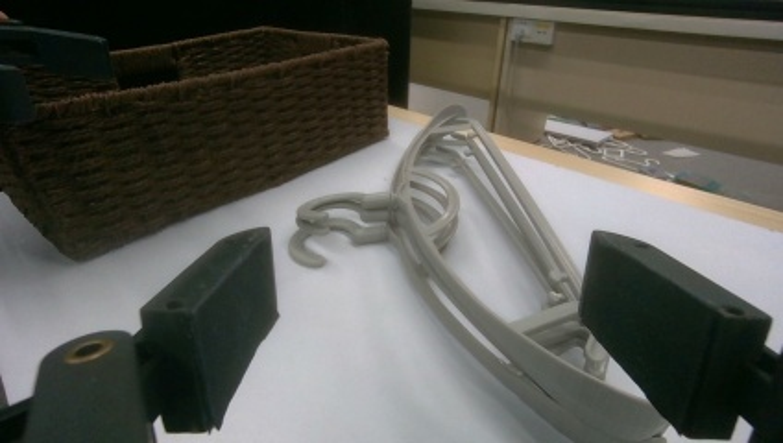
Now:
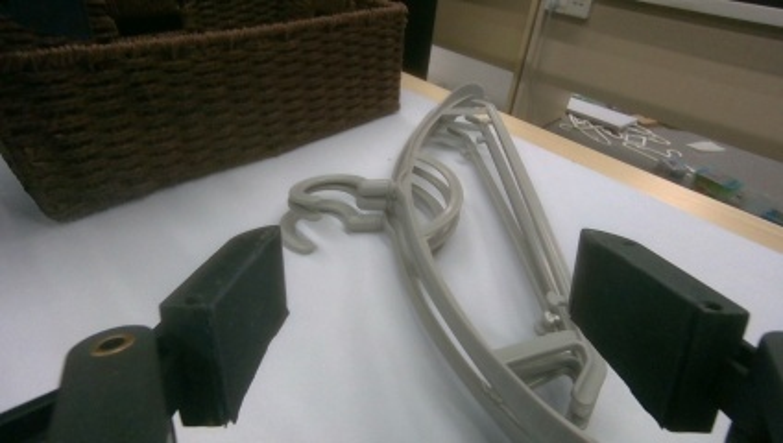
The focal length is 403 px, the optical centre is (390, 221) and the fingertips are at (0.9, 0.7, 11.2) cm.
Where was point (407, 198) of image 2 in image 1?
[408, 205]
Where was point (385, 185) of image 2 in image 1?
[385, 197]
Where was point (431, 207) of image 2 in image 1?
[430, 216]
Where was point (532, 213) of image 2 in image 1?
[527, 209]
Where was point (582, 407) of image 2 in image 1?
[595, 364]
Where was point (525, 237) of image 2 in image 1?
[523, 232]
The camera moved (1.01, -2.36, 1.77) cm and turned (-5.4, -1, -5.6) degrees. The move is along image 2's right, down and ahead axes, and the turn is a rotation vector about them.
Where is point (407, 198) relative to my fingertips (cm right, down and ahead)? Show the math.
In image 1: (408, 205)
Lens distortion: small
With the camera's turn undone = (408, 205) rotated by (5.4, 1, 5.6) degrees = (419, 169)
Disparity in y = 169 − 198 = -29 px
Pixels from centre = 169 − 221 = -52 px
Depth = (focal length × move down − pixels from centre × move ahead) / disparity = (403 × (-2.36) − (-52) × 1.77) / (-29) = (-951.08 − (-92.04)) / (-29) = -859.04 / (-29) = 29.6 cm
Right of the camera = (x − centre x) × depth / focal length = (407 − 390) × 29.6 / 403 = 1.2 cm
Down from the camera = (y − centre y) × depth / focal length = (198 − 221) × 29.6 / 403 = -1.7 cm
Offset = (right, down, depth) − fingertips = (1.2, -1.7, 29.6) − (0.9, 0.7, 11.2) = (0.3, -2.4, 18.4) cm
Between the fingers? no
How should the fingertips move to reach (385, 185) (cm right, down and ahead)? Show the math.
In image 1: (385, 197)
Lens distortion: small
With the camera's turn undone = (385, 197) rotated by (5.4, 1, 5.6) degrees = (396, 159)
Disparity in y = 159 − 185 = -26 px
Pixels from centre = 159 − 221 = -62 px
Depth = (focal length × move down − pixels from centre × move ahead) / disparity = (403 × (-2.36) − (-62) × 1.77) / (-26) = (-951.08 − (-109.74)) / (-26) = -841.34 / (-26) = 32.4 cm
Right of the camera = (x − centre x) × depth / focal length = (385 − 390) × 32.4 / 403 = -0.4 cm
Down from the camera = (y − centre y) × depth / focal length = (185 − 221) × 32.4 / 403 = -2.9 cm
Offset = (right, down, depth) − fingertips = (-0.4, -2.9, 32.4) − (0.9, 0.7, 11.2) = (-1.3, -3.6, 21.2) cm
Between the fingers? no
